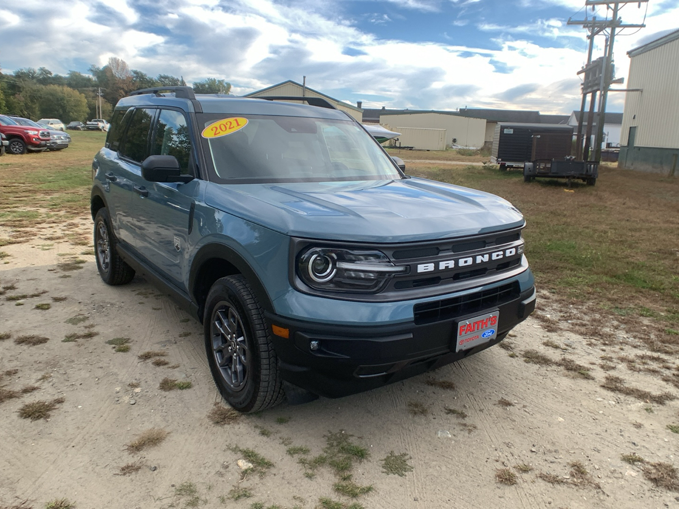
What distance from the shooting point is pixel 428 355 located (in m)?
2.62

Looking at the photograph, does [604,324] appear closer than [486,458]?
No

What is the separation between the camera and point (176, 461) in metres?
2.71

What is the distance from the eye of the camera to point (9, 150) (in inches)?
930

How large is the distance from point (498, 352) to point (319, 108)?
8.26ft

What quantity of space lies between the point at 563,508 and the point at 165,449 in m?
2.04

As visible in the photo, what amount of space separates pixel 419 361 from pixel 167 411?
1612 mm

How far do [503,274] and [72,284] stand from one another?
4641mm

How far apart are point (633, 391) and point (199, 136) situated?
11.4ft

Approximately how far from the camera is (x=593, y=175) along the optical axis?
16787 mm

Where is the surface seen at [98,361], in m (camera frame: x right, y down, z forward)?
(-1.76, 0.78, 3.84)

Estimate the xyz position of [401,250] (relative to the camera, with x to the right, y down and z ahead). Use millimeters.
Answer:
(319, -19, 2605)

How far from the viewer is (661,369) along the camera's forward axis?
373cm

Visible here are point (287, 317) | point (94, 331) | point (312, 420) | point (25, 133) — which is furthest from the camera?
point (25, 133)

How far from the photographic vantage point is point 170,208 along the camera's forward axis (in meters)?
3.72

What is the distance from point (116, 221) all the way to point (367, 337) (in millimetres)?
3453

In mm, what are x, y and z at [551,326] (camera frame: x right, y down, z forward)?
(1938, 660, 4586)

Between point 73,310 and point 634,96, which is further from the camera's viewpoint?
point 634,96

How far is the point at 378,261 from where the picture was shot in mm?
2581

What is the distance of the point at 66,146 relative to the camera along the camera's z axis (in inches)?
1066

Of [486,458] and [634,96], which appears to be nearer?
[486,458]

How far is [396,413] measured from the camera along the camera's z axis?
10.4 ft

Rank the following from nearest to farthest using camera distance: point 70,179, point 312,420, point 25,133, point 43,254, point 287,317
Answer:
point 287,317 → point 312,420 → point 43,254 → point 70,179 → point 25,133
